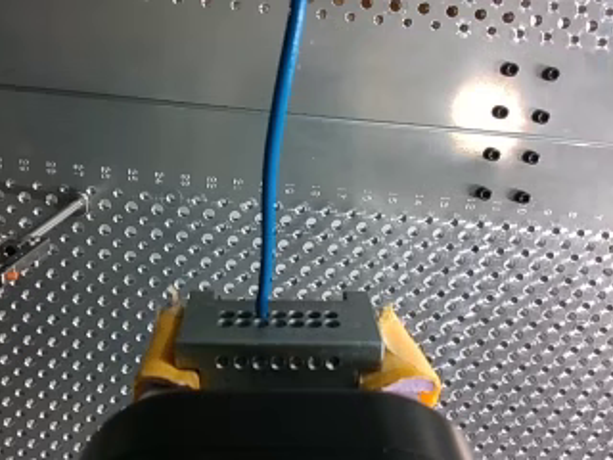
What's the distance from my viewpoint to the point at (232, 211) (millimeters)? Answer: 444
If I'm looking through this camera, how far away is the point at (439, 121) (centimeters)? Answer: 43.5
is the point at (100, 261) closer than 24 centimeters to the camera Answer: no
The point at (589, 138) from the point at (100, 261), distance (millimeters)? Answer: 383
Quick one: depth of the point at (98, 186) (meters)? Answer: 0.431
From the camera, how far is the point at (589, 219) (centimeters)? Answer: 46.5
